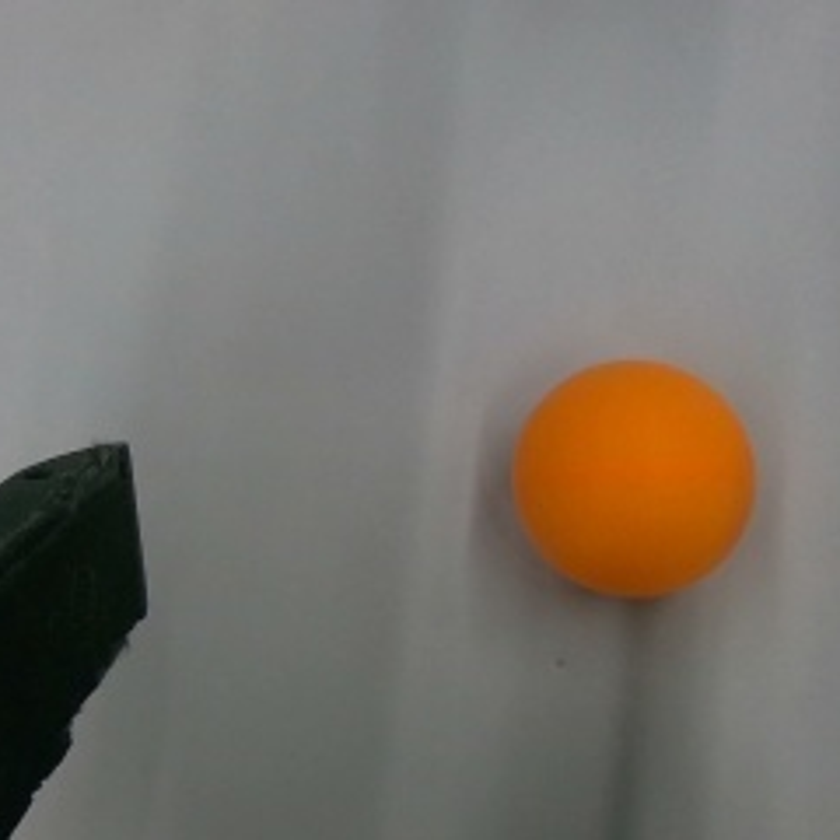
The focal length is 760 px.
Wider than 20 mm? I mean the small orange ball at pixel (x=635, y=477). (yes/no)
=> yes
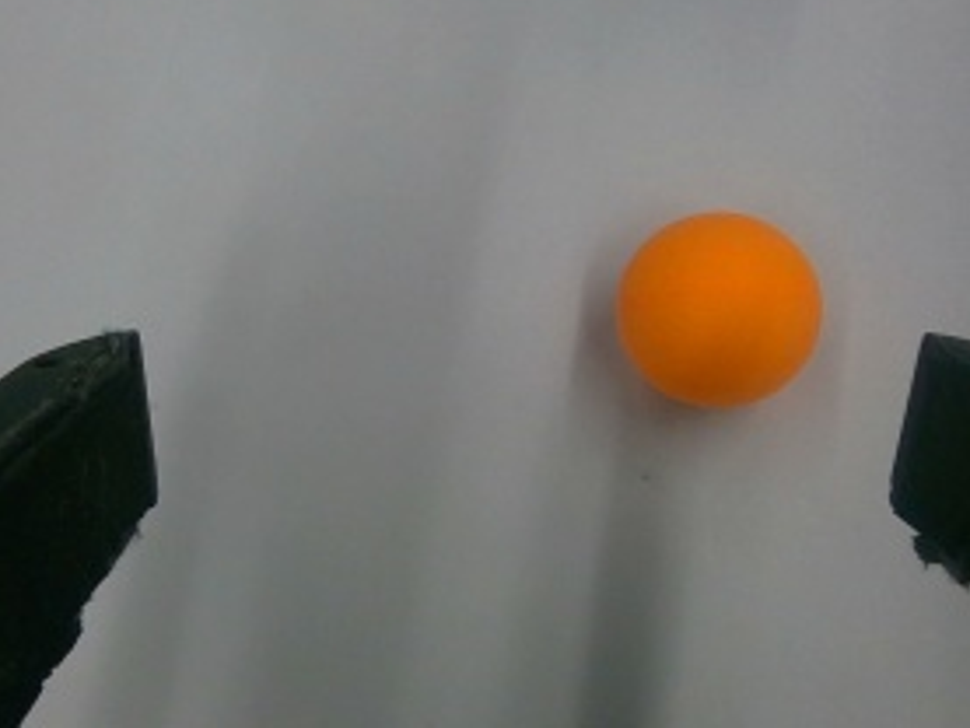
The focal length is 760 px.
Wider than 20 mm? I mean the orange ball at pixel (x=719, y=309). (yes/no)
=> yes
